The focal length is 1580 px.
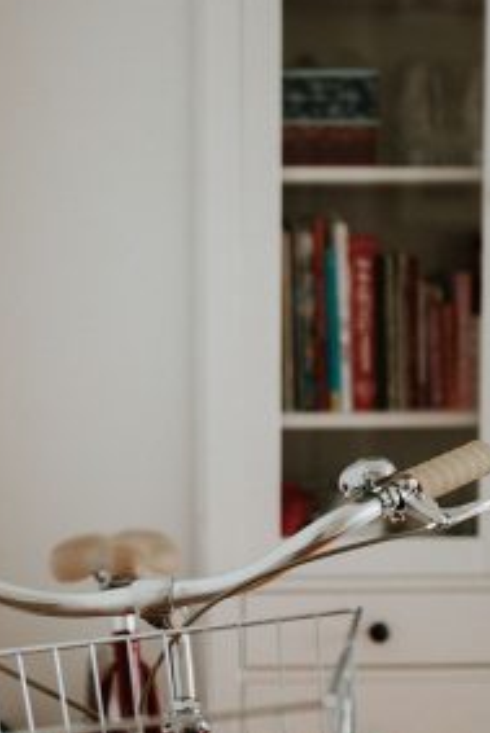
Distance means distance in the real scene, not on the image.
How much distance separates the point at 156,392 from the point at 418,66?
0.67 m

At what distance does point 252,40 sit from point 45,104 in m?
0.47

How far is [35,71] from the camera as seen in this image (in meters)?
2.62

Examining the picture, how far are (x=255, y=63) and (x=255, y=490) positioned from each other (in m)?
0.61

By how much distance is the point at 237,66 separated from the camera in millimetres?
2301

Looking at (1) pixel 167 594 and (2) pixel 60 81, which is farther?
(2) pixel 60 81

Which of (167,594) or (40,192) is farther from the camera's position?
(40,192)

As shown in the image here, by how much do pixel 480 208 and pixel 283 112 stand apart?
0.32m

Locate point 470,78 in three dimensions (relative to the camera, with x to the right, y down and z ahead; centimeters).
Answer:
(33, -42, 238)

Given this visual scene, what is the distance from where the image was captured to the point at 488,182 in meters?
2.35

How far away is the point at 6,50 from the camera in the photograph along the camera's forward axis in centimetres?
261

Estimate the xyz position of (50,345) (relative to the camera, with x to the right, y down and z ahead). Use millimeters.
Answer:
(-322, -34, 2614)

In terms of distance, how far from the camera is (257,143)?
2.31 m

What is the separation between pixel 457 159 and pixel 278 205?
0.28m

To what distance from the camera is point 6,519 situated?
260 cm

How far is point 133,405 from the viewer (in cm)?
263

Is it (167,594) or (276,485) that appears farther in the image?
(276,485)

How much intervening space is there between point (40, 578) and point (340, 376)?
25.0 inches

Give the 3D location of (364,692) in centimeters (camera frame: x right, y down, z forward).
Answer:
(17, 47, 227)

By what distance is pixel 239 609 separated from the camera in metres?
2.23

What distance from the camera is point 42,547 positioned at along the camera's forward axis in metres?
2.60
